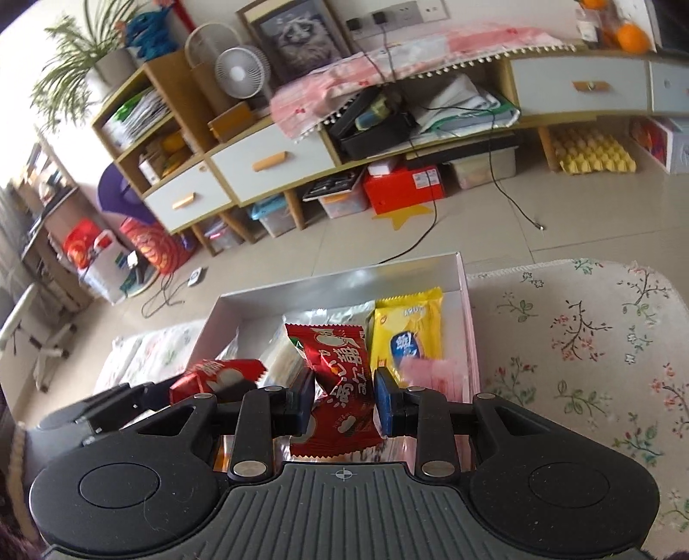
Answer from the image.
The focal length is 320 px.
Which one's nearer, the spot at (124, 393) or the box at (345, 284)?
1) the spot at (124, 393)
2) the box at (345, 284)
1
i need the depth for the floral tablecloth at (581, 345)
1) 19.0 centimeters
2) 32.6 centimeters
1
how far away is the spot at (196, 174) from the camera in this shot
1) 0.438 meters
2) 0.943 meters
2
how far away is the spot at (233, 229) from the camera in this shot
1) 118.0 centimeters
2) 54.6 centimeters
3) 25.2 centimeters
1
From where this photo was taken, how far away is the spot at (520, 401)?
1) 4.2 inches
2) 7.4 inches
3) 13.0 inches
2
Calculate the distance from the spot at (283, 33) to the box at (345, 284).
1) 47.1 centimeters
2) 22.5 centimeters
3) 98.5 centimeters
3
